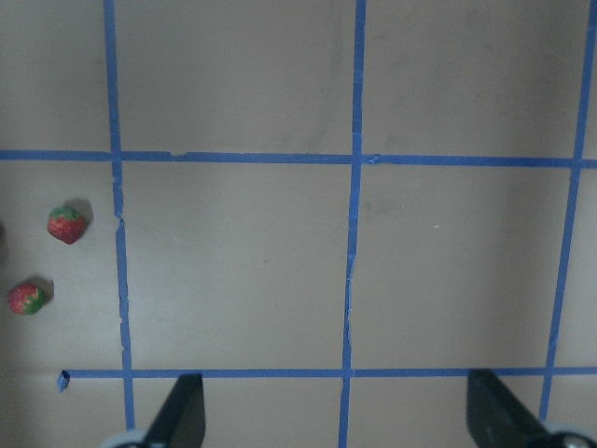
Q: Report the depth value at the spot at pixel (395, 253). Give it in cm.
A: 46.4 centimetres
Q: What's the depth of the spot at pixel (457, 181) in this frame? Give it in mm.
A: 453 millimetres
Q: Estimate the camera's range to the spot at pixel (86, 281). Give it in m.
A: 0.455 metres
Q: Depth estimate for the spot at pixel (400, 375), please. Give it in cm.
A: 49.0 centimetres
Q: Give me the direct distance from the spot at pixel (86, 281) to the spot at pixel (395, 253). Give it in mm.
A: 328 millimetres
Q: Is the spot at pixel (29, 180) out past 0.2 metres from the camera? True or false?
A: true
